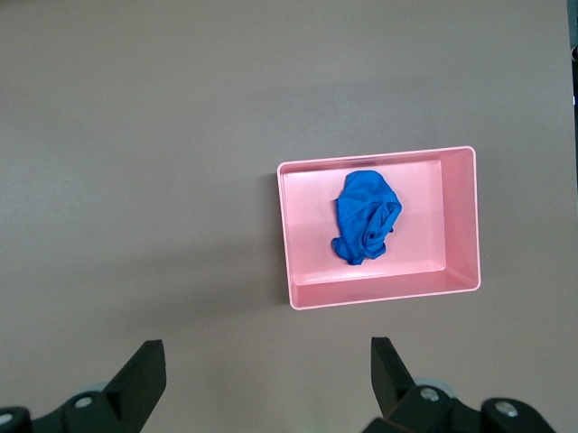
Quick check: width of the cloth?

10.6 cm

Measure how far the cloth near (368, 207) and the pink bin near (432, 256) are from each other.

17.5 cm

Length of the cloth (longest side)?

17.1 cm

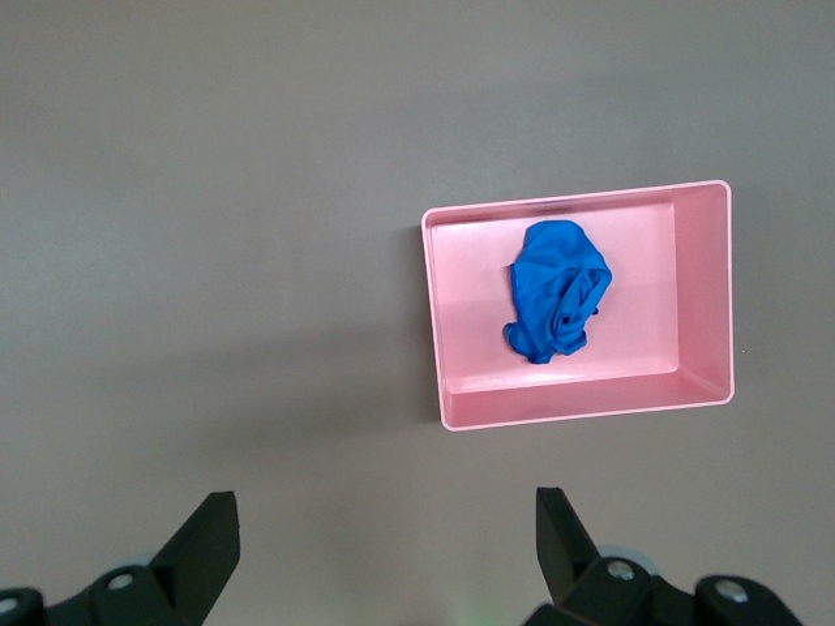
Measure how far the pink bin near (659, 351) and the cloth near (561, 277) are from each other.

17.4 cm

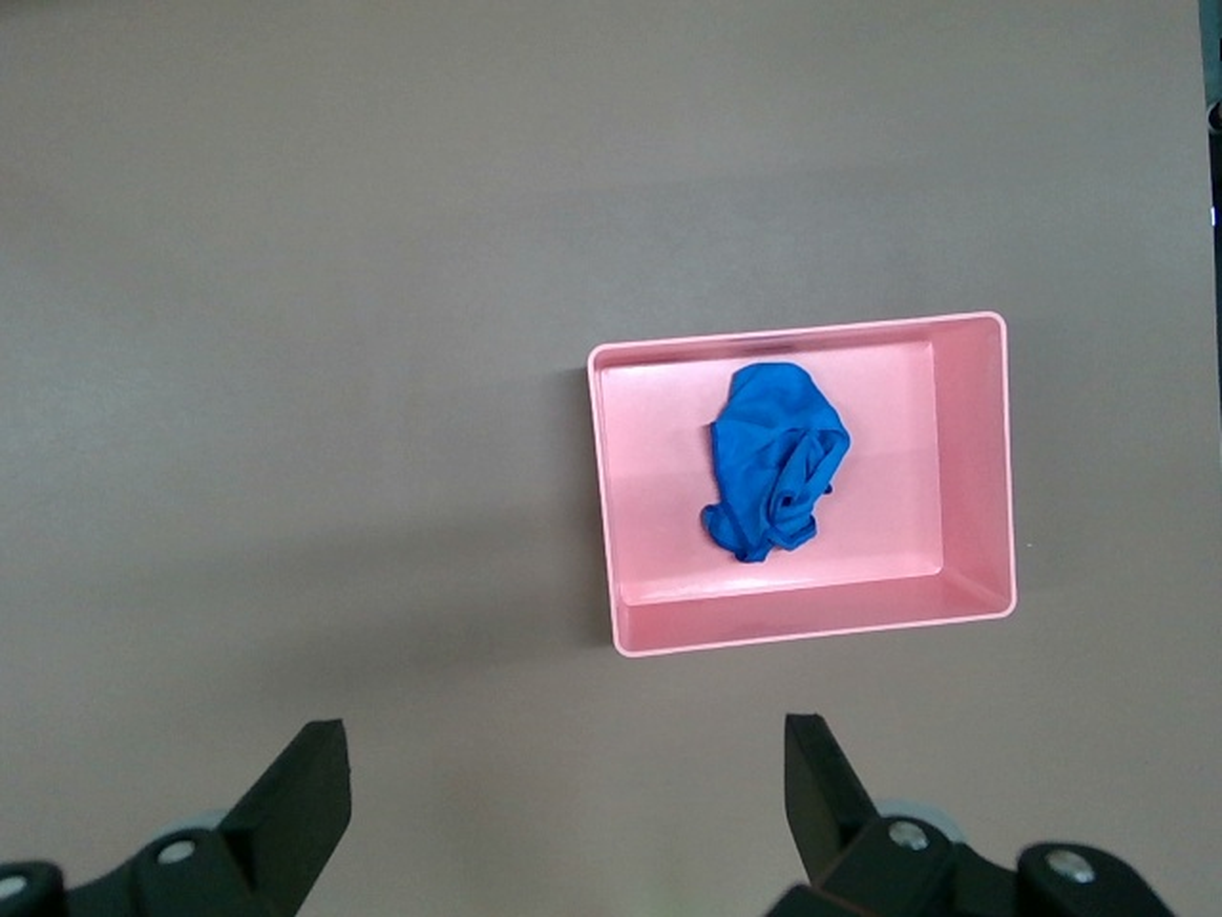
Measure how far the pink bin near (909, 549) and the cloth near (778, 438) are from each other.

17.6 cm

